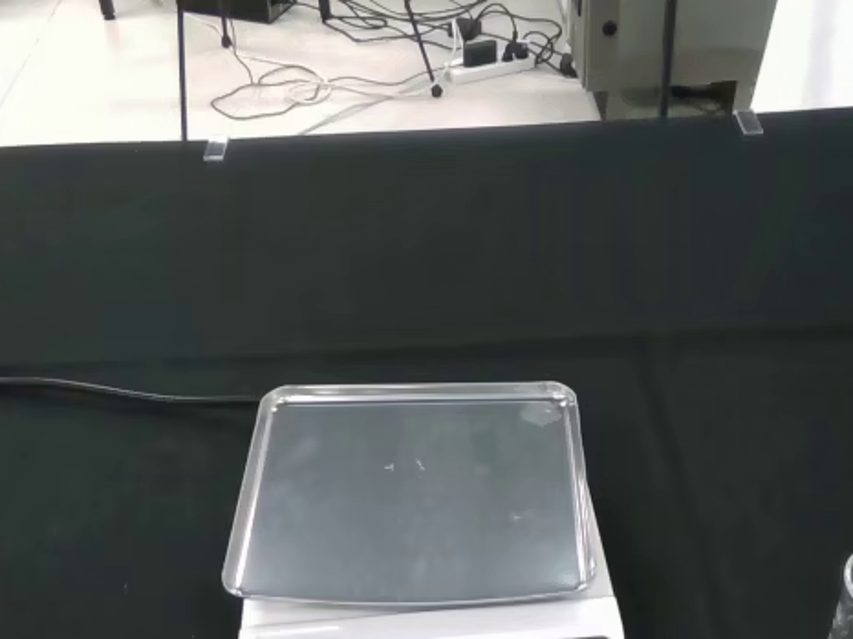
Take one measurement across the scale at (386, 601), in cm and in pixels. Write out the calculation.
Real size ≈ 18.1 cm
Endpoints: (244, 610), (609, 588)
Apparent size = sqrt((609 - 244)^2 + (610 - 588)^2) = 366 px
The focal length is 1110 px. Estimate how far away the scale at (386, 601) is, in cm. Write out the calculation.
Depth = focal length * real size / apparent size = 1110 * 18.1 / 366 = 54.9 cm
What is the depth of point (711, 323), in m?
0.82
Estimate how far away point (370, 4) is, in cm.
292.2
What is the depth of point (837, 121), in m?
1.06
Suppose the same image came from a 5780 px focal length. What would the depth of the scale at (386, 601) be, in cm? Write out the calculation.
Depth = focal length * real size / apparent size = 5780 * 18.1 / 366 = 285.8 cm
